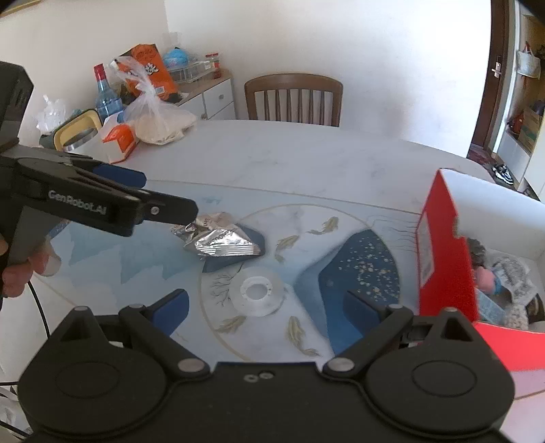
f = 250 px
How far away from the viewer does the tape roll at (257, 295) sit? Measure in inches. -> 10.1 in
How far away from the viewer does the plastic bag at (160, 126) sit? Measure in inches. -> 20.6 in
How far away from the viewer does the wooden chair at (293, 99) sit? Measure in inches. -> 39.9 in
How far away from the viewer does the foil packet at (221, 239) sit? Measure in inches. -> 11.1 in
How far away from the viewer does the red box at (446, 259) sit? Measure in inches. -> 7.4 in
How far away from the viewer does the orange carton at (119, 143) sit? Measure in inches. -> 19.2 in
